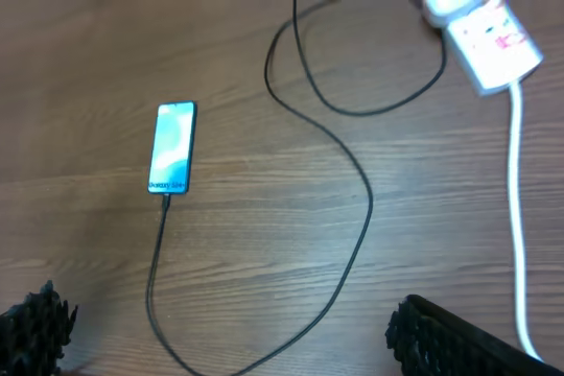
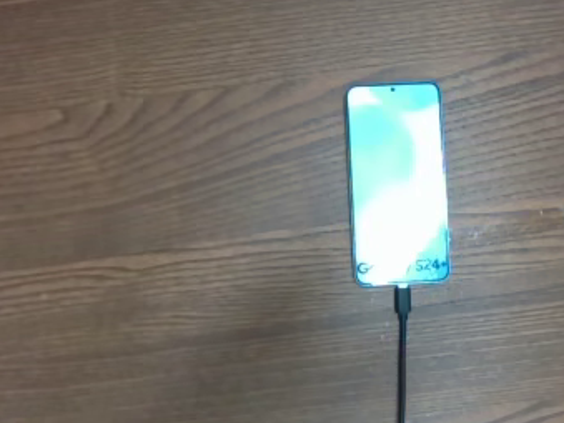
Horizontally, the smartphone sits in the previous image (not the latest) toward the left.
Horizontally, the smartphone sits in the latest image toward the right.
